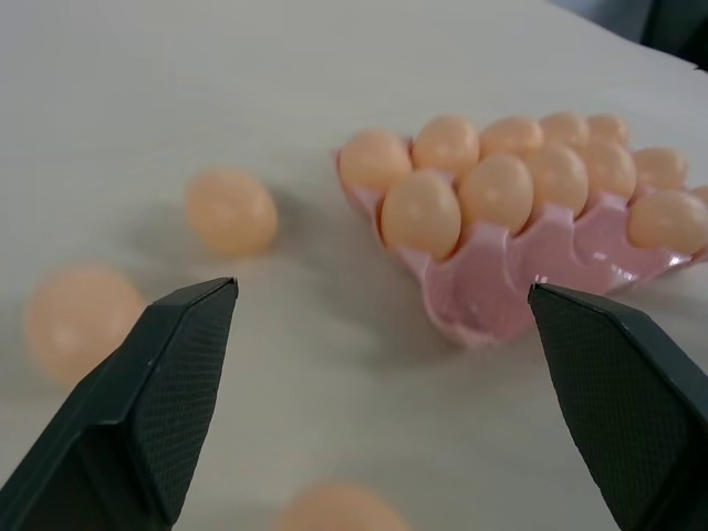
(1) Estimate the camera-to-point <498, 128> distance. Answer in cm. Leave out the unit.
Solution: 24.7
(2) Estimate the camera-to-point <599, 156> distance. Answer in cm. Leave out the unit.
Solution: 24.4
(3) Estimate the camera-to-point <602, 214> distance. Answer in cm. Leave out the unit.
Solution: 22.3
